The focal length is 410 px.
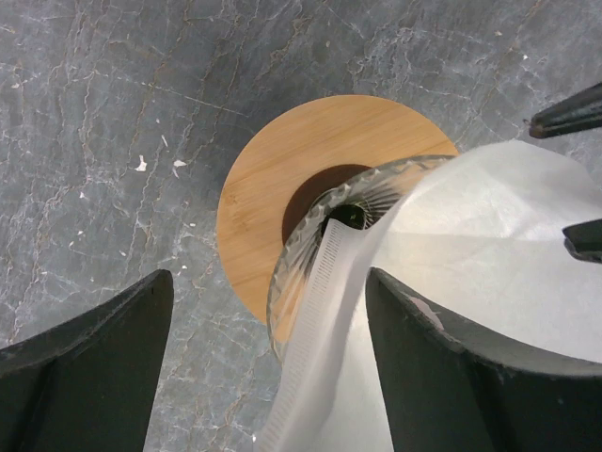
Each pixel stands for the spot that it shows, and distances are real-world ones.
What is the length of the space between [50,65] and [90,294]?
15.5cm

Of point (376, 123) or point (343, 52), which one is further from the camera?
point (343, 52)

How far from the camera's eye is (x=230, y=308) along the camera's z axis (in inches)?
11.55

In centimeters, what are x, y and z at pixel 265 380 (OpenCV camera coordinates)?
(-2.7, 11.9, 31.0)

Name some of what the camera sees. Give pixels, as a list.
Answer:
- white paper coffee filter [507,236]

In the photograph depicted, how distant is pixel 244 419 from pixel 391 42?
0.959 feet

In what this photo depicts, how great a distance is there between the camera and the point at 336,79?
264 millimetres

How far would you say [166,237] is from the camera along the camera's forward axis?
27.7 centimetres

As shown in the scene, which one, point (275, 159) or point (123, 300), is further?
point (275, 159)

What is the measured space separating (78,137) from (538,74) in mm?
304

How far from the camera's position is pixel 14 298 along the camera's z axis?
0.276 meters

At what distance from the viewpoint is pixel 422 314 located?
0.332ft

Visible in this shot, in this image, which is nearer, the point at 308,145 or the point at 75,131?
the point at 308,145

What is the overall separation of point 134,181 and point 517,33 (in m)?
0.267

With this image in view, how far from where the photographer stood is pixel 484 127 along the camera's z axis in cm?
28.1

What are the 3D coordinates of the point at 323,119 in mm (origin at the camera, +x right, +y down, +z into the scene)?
(9, -46, 176)

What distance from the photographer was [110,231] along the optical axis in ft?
0.892

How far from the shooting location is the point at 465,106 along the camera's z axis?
276 millimetres
